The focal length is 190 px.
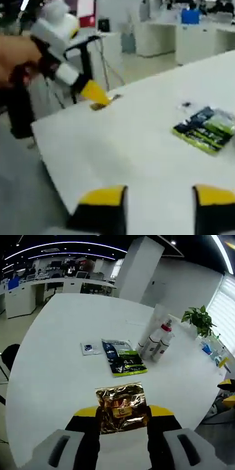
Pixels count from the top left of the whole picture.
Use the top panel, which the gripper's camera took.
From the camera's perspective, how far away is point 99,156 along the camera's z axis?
359 millimetres

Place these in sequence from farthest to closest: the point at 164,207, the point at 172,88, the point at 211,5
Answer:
1. the point at 211,5
2. the point at 172,88
3. the point at 164,207

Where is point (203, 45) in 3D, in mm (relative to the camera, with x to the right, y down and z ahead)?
(1220, -1047, 2394)

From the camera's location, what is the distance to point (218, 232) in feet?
0.197

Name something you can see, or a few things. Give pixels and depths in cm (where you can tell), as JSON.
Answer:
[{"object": "gold sachet", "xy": [97, 105]}, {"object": "green sachet", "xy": [209, 128], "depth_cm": 36.2}]

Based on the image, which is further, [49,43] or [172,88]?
[172,88]

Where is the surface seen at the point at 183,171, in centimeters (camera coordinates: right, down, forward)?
(10.4, 9.1, 29.0)

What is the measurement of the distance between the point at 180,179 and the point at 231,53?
0.947m

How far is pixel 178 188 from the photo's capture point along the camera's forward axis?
0.264 m

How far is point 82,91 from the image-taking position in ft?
0.962

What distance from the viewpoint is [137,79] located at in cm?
264.3

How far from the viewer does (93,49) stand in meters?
1.937

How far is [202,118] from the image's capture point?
39.8 centimetres

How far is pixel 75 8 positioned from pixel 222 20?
4134 mm

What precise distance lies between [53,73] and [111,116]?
22.5 cm

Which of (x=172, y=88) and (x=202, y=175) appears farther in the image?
(x=172, y=88)

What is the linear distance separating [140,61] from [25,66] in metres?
3.365

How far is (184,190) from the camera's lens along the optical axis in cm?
25.9
